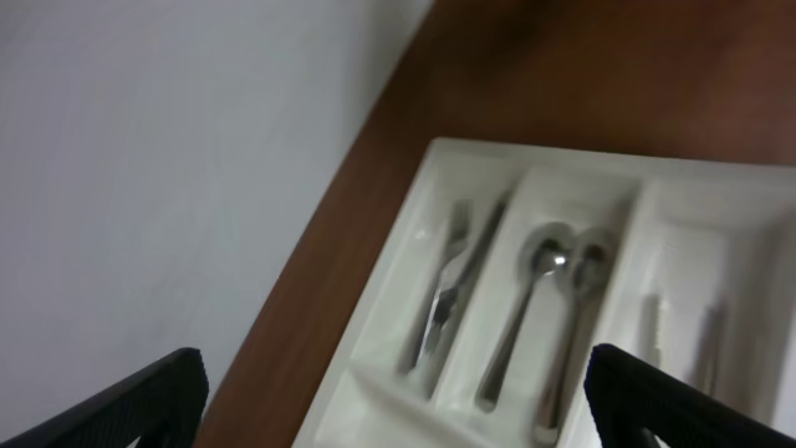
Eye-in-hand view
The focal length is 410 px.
Would you be wrong to say the spoon at 549,244 is in neither the centre nor the right of the picture?

Yes.

From the wrist camera's view, on which side of the gripper, left or right, could another object sit without sharing the fork at 440,300's side?

Left.

